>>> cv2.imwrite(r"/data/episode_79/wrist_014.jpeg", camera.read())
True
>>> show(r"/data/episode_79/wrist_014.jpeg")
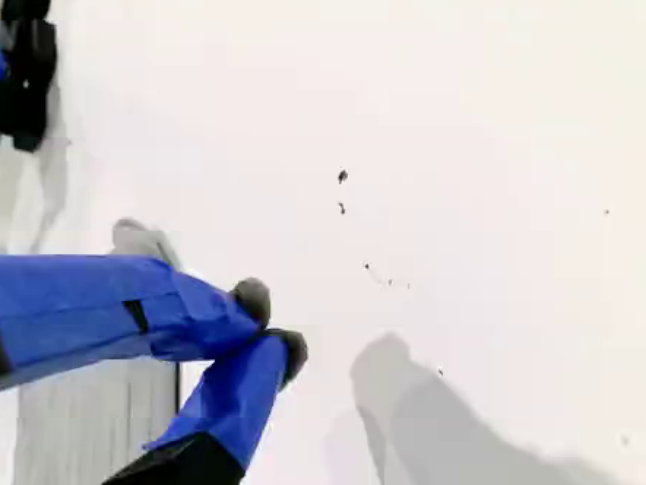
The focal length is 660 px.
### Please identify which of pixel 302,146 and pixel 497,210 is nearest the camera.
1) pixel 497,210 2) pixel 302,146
1) pixel 497,210

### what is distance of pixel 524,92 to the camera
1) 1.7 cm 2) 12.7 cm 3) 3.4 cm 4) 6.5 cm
2) 12.7 cm

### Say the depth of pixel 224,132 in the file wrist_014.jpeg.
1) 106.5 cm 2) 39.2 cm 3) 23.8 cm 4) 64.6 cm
3) 23.8 cm

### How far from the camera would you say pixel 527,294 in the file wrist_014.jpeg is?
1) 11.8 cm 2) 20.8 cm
1) 11.8 cm

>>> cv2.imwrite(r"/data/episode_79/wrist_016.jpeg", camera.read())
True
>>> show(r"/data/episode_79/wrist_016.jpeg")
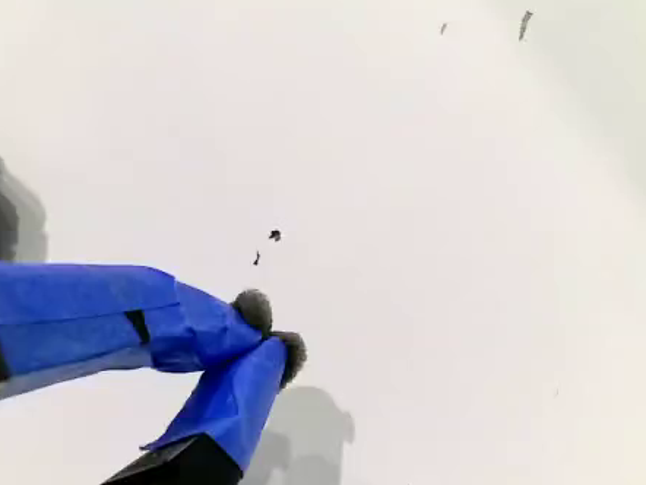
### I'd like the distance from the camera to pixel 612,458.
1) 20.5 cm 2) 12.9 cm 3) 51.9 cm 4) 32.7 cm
2) 12.9 cm

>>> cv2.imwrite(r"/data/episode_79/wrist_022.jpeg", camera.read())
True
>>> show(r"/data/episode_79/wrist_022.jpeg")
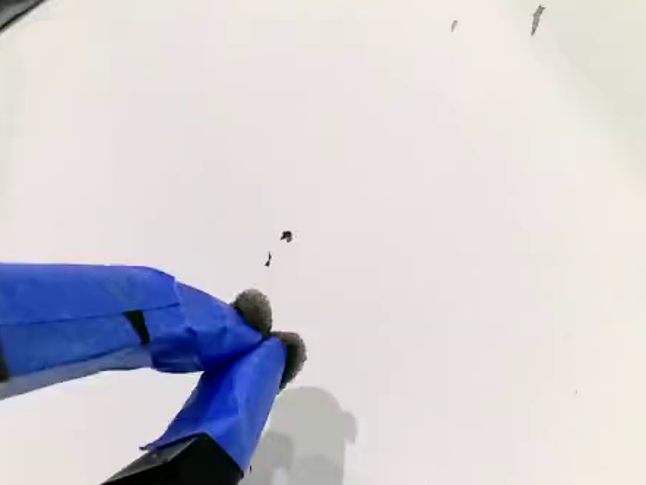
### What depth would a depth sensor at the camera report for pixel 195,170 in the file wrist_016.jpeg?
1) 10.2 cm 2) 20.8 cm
2) 20.8 cm

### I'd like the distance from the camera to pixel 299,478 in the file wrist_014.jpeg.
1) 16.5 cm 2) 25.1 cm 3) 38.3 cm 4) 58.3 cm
1) 16.5 cm

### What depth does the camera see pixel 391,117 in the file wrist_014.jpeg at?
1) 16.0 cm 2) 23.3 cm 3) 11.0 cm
1) 16.0 cm

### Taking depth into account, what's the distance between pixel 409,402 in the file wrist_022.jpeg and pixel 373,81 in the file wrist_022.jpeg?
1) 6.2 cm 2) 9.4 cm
2) 9.4 cm

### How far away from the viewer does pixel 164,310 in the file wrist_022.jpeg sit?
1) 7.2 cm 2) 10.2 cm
2) 10.2 cm

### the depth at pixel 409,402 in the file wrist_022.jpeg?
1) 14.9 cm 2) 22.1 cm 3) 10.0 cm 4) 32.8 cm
1) 14.9 cm

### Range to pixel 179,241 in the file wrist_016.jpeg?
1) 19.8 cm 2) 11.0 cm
1) 19.8 cm

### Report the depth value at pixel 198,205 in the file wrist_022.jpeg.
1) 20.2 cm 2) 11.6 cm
1) 20.2 cm

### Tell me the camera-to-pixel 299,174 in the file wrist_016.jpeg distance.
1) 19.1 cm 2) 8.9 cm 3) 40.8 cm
1) 19.1 cm

